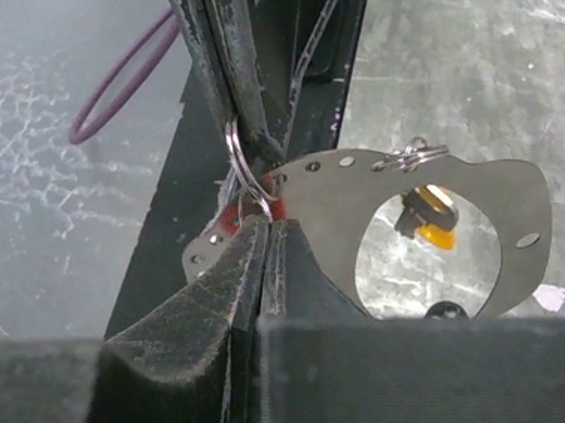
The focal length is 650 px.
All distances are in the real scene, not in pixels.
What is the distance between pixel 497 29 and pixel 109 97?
295mm

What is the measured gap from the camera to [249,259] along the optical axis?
0.374ft

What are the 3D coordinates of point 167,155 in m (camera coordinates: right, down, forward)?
(-0.080, -0.040, 0.452)

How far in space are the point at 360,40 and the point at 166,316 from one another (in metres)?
0.40

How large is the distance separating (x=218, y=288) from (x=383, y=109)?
1.108 feet

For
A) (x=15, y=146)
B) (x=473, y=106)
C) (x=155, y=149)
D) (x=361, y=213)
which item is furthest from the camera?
(x=15, y=146)

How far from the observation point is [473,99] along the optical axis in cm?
40.2

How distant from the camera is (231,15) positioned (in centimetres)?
14.6

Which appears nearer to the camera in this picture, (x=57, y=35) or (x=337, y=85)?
(x=337, y=85)

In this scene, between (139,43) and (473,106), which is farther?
(139,43)

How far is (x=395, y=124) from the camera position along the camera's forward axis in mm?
411

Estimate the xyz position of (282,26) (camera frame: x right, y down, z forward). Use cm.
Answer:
(0.0, -4.9, 16.8)

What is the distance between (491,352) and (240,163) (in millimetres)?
126

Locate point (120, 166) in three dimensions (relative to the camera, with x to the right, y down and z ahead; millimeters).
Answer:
(-116, -33, 463)

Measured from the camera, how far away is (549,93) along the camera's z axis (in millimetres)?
386

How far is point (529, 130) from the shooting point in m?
0.38

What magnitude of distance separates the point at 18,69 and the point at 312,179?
47.2 centimetres

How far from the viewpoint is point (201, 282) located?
104 mm

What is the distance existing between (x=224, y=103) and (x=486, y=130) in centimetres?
27.3

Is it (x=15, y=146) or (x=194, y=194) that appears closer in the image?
(x=194, y=194)

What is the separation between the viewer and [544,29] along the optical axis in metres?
0.41

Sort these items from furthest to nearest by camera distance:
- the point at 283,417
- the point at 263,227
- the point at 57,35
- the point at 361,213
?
the point at 57,35 > the point at 361,213 > the point at 263,227 > the point at 283,417

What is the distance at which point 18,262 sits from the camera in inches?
17.66
